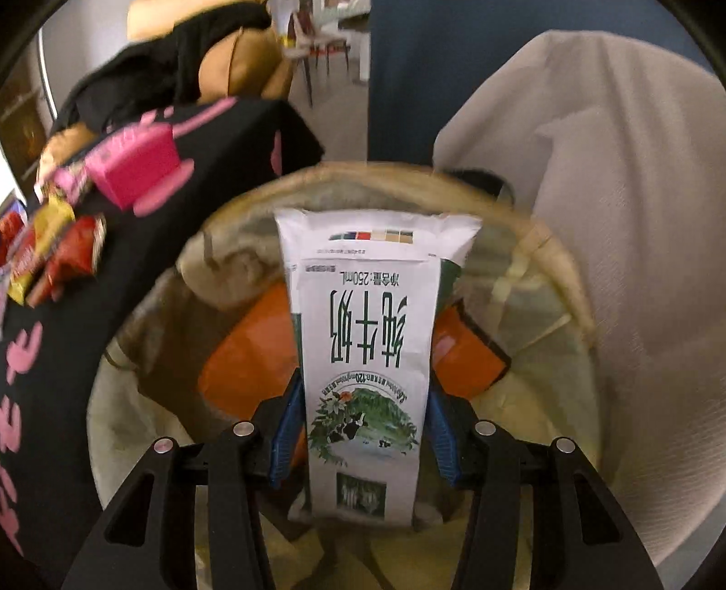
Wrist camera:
Query: In this picture, how far from the camera is point (157, 154) (m)? Number only.
Result: 0.168
Query: In this picture, how far from the camera is the white-and-green milk carton seen at (363, 363) (m)? Number only.
Result: 0.089
Query: In this picture, how far from the camera is the beige-lined trash bin seen at (563, 253) (m)? Number only.
Result: 0.102
Query: In this picture, how far from the camera is point (461, 456) (m)? Number only.
Result: 0.064
Query: In this picture, how far from the camera is the orange plastic wrapper seen at (244, 363) (m)? Number only.
Result: 0.133
